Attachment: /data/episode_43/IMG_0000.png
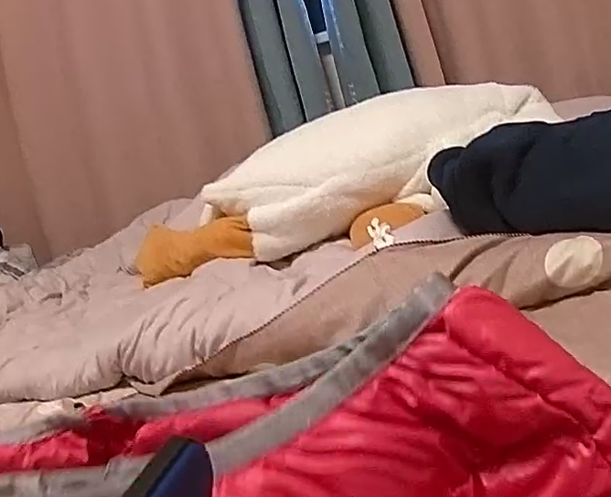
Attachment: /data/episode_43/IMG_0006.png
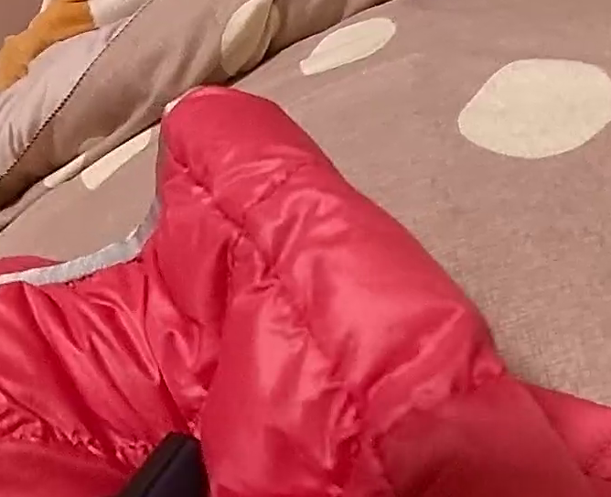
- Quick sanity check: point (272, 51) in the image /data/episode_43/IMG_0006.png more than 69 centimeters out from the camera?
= no
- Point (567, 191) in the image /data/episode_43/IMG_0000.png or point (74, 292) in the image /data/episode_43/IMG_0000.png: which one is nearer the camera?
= point (567, 191) in the image /data/episode_43/IMG_0000.png
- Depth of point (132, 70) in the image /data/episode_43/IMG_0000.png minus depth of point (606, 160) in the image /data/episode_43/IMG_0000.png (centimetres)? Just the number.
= 92.7
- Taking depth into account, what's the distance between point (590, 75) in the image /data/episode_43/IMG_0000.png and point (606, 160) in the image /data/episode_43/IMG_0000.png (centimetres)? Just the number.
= 82.8
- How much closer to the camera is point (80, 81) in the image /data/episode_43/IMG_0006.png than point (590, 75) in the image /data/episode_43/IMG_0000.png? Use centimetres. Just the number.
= 78.7
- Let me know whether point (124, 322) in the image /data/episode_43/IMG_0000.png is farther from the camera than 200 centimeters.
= no
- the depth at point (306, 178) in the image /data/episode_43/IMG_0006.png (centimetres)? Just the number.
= 13.6
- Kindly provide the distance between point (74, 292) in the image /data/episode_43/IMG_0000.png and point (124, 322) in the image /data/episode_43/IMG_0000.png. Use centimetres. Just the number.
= 37.8
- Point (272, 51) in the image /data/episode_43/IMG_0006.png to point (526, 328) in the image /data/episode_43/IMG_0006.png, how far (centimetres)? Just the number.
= 33.2
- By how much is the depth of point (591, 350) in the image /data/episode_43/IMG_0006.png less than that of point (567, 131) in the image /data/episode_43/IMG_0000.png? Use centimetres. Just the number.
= 46.9
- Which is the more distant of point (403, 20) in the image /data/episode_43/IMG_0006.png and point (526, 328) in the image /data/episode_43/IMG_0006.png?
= point (403, 20) in the image /data/episode_43/IMG_0006.png
